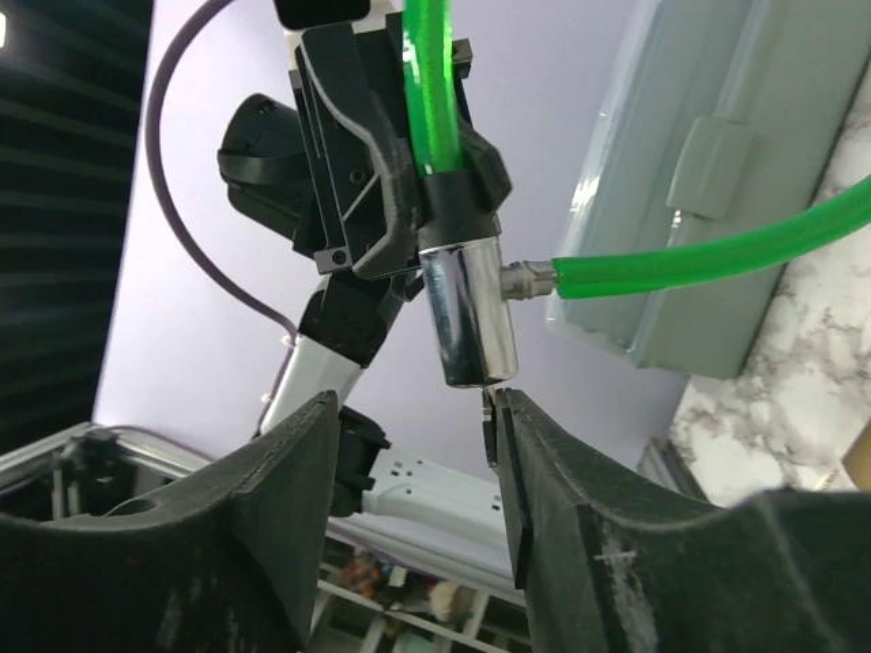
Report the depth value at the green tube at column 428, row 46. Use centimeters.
It's about 13.7 cm away.
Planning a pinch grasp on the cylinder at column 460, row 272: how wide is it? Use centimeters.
Maybe 2.0 cm.
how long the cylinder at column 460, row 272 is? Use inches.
1.5 in or so.
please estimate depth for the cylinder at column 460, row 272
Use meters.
Close to 0.137 m.
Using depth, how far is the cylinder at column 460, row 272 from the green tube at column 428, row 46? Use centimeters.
Somewhere around 5.9 cm.
